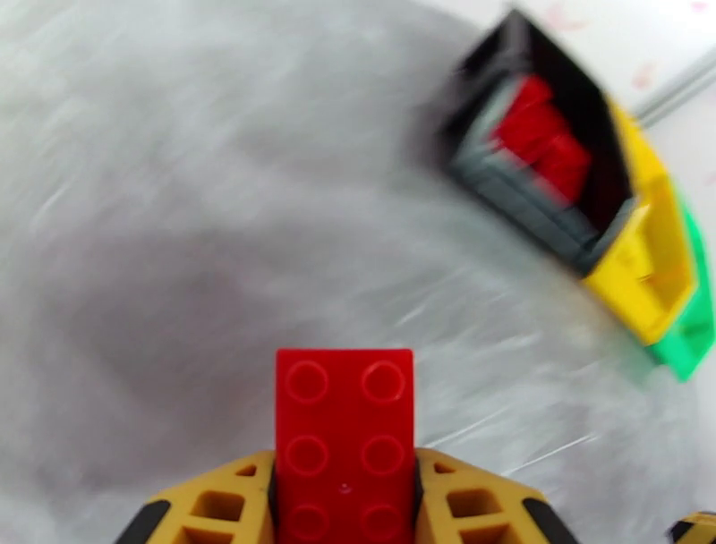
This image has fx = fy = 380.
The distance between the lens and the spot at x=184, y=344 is 13.5 cm.
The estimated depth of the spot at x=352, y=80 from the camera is 21.1 cm.
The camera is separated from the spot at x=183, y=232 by 14.6 cm.
